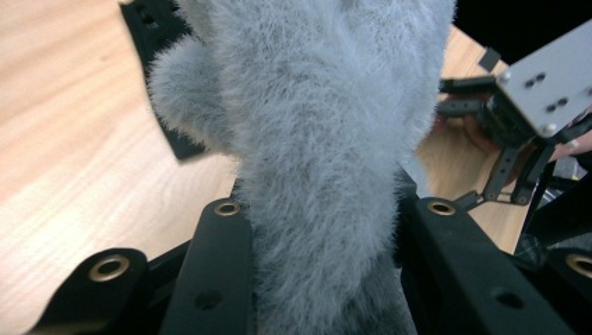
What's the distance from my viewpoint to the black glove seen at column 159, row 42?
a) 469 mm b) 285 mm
b
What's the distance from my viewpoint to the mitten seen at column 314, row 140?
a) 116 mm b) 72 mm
b
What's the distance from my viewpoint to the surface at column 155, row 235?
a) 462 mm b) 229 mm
b
